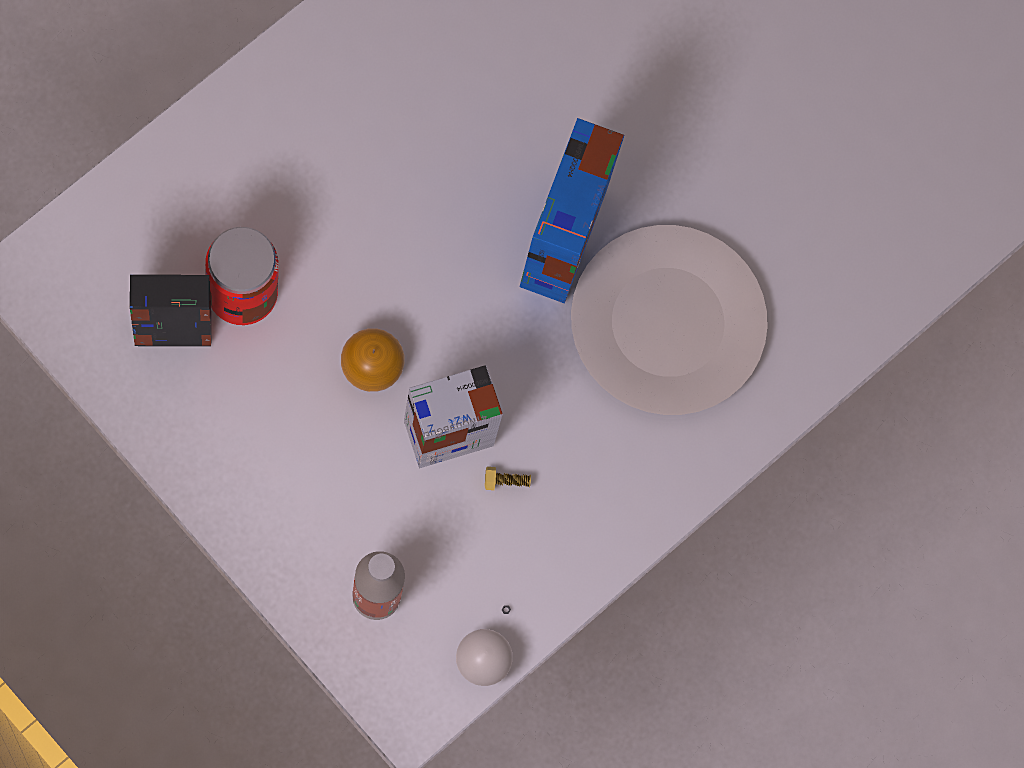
How far into the scene is the bottle located at (378, 585), counting from the camera in metres? Format: JSON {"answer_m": 3.92}
Need depth of the bolt located at (504, 479) from the camera. Report lengths in metres. Format: JSON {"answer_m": 4.09}
depth of pixel (566, 470)
Report lengths in metres. Format: JSON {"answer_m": 4.12}
Compute the depth of the box located at (452, 416) in camera coordinates. Report lengths in metres. Format: JSON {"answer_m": 3.96}
Which sits closer to the camera, pixel (803, 471) or pixel (705, 241), in this frame? Format: JSON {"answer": "pixel (705, 241)"}
